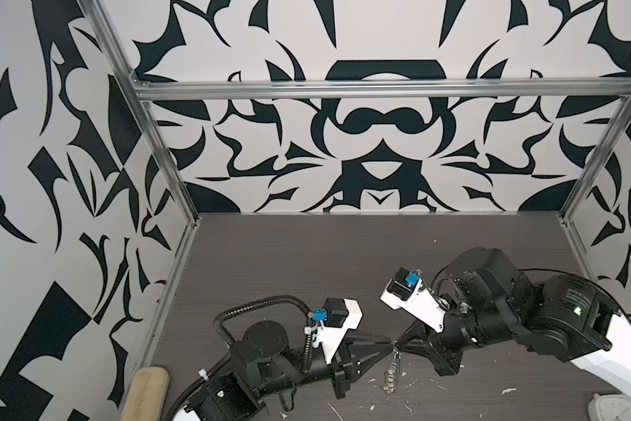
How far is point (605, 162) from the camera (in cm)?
109.7
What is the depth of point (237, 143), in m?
1.09
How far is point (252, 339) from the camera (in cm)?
50.2
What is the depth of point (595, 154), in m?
1.09
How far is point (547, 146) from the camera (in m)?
1.09
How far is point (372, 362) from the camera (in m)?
0.60
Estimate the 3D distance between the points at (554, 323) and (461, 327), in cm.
12.5
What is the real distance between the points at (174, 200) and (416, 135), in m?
0.74
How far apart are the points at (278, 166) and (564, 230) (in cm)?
89.3
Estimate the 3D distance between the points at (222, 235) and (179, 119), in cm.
34.7
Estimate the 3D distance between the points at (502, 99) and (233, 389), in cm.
90.2
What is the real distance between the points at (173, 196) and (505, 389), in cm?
104.2
